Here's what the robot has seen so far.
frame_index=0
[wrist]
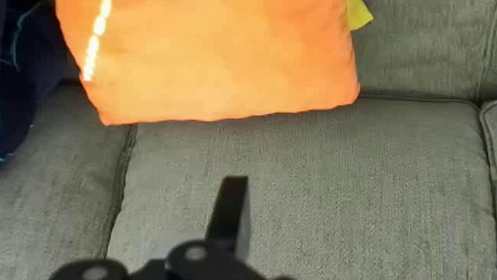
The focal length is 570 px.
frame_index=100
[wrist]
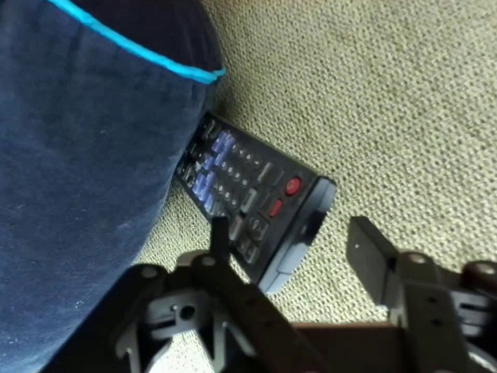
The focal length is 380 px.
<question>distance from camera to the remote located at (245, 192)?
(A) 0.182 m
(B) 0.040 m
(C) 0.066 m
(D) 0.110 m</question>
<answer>A</answer>
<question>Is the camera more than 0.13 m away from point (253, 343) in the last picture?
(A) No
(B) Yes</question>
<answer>A</answer>
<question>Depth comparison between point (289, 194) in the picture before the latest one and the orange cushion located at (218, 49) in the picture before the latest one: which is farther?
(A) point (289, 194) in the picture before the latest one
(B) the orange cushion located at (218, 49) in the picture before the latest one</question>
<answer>A</answer>
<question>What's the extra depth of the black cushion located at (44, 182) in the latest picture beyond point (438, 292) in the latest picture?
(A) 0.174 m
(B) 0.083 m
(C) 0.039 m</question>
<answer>B</answer>
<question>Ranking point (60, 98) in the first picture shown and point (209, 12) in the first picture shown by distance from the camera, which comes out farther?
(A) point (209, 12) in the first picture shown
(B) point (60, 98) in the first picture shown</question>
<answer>B</answer>
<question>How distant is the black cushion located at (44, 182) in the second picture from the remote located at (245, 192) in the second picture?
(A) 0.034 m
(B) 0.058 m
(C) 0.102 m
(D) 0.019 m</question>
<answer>C</answer>
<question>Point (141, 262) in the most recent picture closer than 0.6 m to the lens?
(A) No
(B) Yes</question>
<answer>B</answer>
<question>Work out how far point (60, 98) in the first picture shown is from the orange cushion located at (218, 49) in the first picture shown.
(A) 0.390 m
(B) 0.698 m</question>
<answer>A</answer>
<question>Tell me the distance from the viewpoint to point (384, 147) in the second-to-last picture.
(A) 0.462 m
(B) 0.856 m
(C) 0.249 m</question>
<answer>B</answer>
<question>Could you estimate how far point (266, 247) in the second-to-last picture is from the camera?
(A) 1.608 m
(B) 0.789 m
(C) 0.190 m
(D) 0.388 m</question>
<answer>B</answer>
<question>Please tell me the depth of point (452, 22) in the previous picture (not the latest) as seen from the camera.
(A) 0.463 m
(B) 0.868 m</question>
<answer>B</answer>
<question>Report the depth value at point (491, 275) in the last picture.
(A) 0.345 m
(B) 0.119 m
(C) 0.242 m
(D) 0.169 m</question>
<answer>B</answer>
